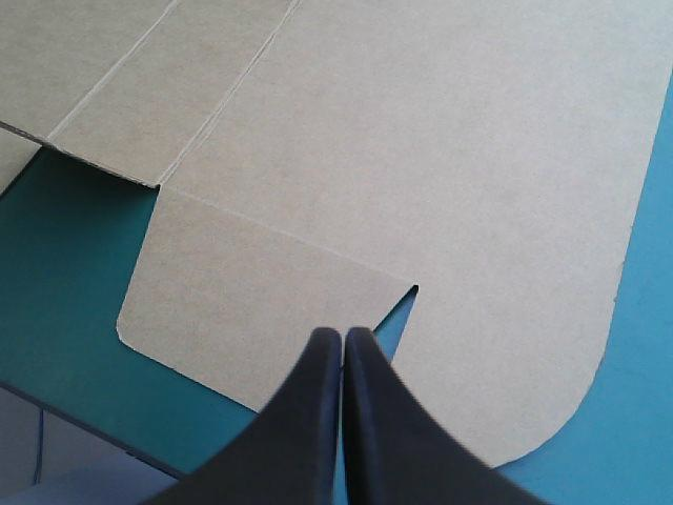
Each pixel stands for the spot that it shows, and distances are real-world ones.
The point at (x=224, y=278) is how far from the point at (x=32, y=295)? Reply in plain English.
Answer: Roughly 11.3 centimetres.
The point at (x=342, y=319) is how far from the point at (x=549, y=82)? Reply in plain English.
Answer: Roughly 22.0 centimetres.
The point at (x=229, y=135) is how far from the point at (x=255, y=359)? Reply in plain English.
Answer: Roughly 15.5 centimetres.
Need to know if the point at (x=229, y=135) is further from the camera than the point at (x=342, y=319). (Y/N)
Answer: Y.
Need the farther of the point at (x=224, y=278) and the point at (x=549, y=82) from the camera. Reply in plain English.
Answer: That would be the point at (x=549, y=82).
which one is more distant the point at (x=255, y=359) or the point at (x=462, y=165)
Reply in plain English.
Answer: The point at (x=462, y=165), by depth.
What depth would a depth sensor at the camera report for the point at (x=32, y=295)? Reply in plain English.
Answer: Looks like 30.6 centimetres.
